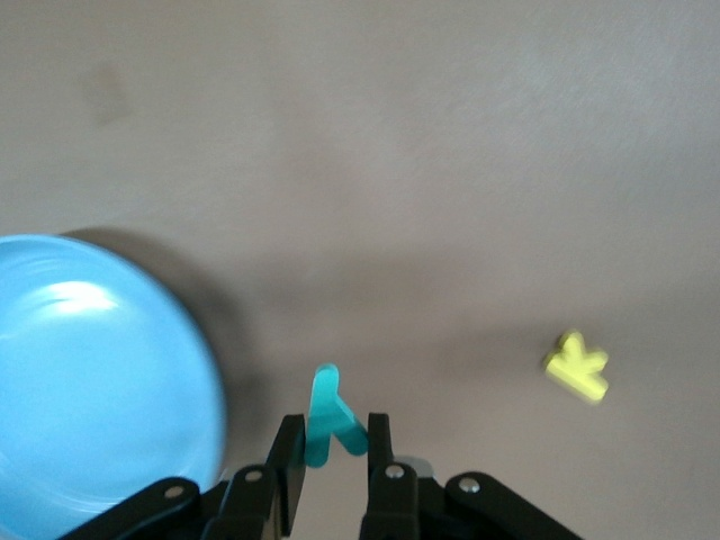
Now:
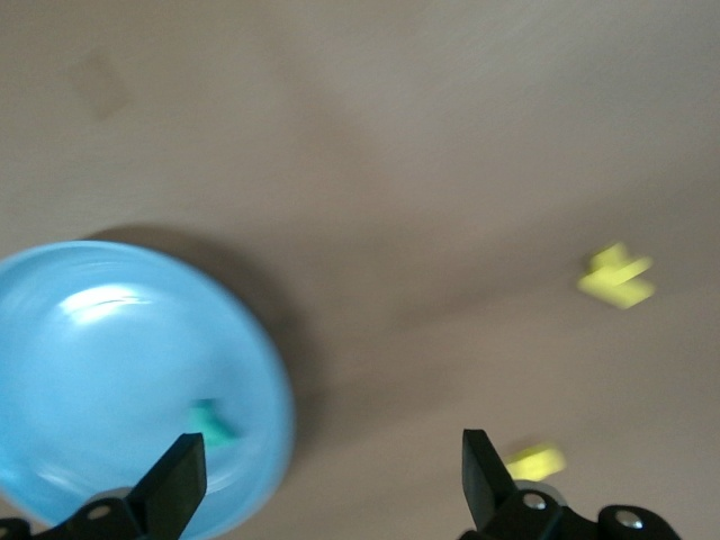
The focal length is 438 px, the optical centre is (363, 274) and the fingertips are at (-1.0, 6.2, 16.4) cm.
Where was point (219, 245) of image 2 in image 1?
[188, 265]
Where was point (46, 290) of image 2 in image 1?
[13, 278]
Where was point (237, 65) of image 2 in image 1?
[236, 96]
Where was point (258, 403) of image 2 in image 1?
[198, 428]
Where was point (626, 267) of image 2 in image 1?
[587, 358]
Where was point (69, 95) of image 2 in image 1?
[75, 98]
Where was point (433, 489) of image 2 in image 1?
out of view
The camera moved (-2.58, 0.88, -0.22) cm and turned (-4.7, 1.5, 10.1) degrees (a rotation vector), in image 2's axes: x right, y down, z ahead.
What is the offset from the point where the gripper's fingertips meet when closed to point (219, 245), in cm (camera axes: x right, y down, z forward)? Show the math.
Same point in image 1: (188, 265)
Lens distortion: small
Corrected for the turn = (188, 265) rotated by (4.7, -1.5, -10.1) degrees = (172, 261)
Disparity in x = 172 - 219 = -47 px
Pixels from centre = 172 - 363 = -191 px
Depth = (focal length · move right - pixels from centre · move ahead) / disparity = (438 · (-2.58) - (-191) · (-0.22)) / (-47) = (-1130.04 - 42.02) / (-47) = -1172.06 / (-47) = 24.9 cm
Right of the camera = (x - centre x) · depth / focal length = (219 - 363) · 24.9 / 438 = -8.2 cm
Down from the camera = (y - centre y) · depth / focal length = (245 - 274) · 24.9 / 438 = -1.6 cm
From the fingertips = (right, down, depth) - fingertips = (-8.2, -1.6, 24.9) - (-1.0, 6.2, 16.4) = (-7.2, -7.8, 8.5) cm
Would closing now pinch that exact spot? no
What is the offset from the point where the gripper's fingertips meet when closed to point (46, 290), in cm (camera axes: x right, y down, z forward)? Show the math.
Same point in image 1: (13, 278)
Lens distortion: small
Corrected for the turn = (13, 278) rotated by (4.7, -1.5, -10.1) degrees = (-2, 305)
Disparity in x = -2 - 46 = -48 px
Pixels from centre = -2 - 363 = -365 px
Depth = (focal length · move right - pixels from centre · move ahead) / disparity = (438 · (-2.58) - (-365) · (-0.22)) / (-48) = (-1130.04 - 80.3) / (-48) = -1210.34 / (-48) = 25.2 cm
Right of the camera ≈ -18.5 cm
Down from the camera ≈ 0.9 cm
From the fingertips = (right, down, depth) - fingertips = (-18.5, 0.9, 25.2) - (-1.0, 6.2, 16.4) = (-17.5, -5.3, 8.8) cm
Would closing now pinch that exact spot? no
